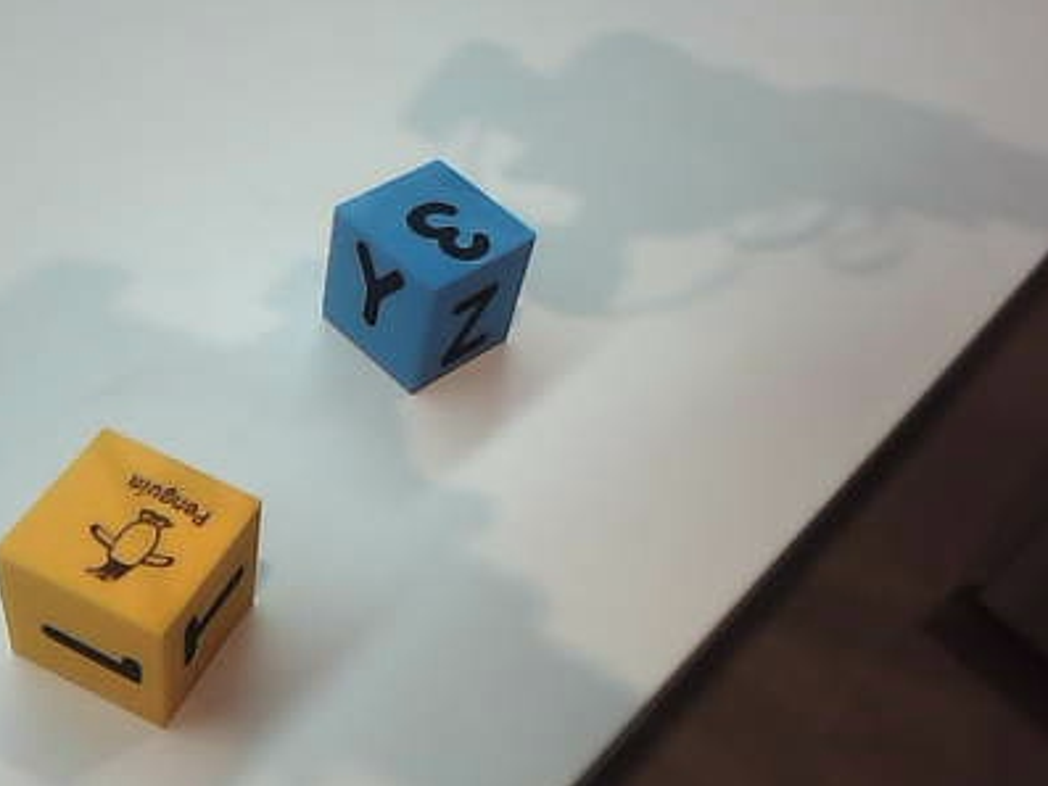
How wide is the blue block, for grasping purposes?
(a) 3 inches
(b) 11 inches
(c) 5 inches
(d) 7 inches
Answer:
(a) 3 inches
